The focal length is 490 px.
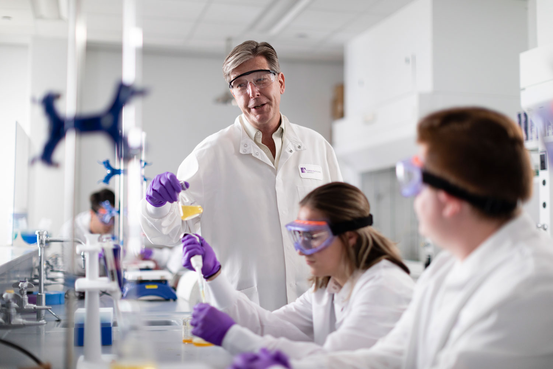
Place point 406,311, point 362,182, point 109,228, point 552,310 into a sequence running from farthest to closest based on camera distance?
point 362,182
point 109,228
point 406,311
point 552,310

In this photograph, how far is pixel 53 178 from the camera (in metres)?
1.77

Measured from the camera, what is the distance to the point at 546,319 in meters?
0.94

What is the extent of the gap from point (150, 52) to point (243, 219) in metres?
4.55

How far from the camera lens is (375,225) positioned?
5.87m

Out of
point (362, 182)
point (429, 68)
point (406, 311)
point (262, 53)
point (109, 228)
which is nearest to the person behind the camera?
point (406, 311)

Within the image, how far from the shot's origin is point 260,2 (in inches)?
179

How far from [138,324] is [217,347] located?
2.04 feet

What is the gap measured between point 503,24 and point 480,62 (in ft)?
1.34

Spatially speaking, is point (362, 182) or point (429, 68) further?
point (362, 182)

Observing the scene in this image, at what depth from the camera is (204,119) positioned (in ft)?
20.1

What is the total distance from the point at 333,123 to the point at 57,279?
14.7 feet

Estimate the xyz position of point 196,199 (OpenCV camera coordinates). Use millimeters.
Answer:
(-335, 61, 2051)

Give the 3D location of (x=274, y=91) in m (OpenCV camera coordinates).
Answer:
(-0.01, -0.40, 2.11)

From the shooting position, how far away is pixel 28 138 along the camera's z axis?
1.91 m

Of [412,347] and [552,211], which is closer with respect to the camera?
[412,347]

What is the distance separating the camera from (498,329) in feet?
3.00

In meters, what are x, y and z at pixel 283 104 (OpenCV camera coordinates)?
(0.09, -1.05, 6.41)

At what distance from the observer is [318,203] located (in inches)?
56.4

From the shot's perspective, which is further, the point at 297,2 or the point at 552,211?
the point at 297,2

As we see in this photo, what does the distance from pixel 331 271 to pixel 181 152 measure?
16.0 feet

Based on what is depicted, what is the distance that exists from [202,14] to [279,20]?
2.57ft

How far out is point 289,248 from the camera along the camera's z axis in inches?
80.3
